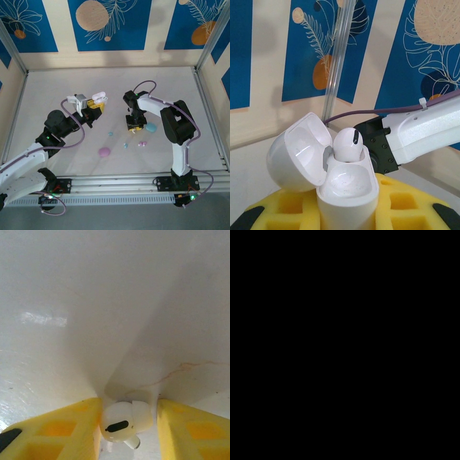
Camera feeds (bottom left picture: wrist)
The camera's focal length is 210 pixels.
<question>Estimate depth: the loose white earbud at pixel 120,419. (in m)</question>
<answer>0.083</answer>
<question>For my lab report, what is the width of the loose white earbud at pixel 120,419, in m?</question>
<answer>0.021</answer>
